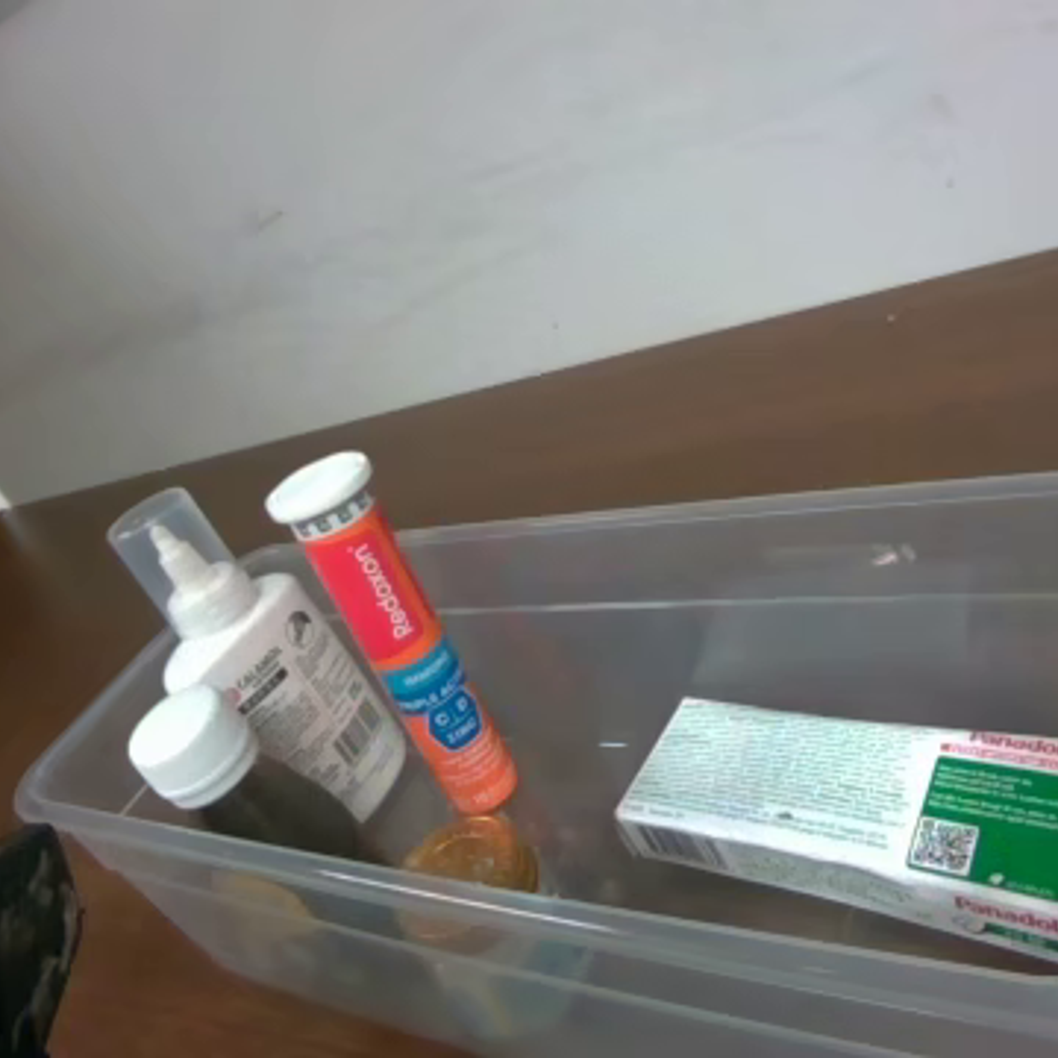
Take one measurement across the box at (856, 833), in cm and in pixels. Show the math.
Actual size ≈ 5.0 cm
Edge pixels: (841, 904), (882, 723)
Apparent size = √((882 - 841)² + (904 - 723)²) = 186 px
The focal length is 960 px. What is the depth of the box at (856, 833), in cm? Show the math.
Distance from the camera = focal length × actual size / apparent size = 960 × 5.0 / 186 = 25.8 cm
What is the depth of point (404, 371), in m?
0.751
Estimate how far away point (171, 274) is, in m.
0.776
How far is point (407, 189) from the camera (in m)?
0.660
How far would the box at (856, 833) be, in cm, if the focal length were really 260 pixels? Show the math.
Distance from the camera = focal length × actual size / apparent size = 260 × 5.0 / 186 = 7.0 cm
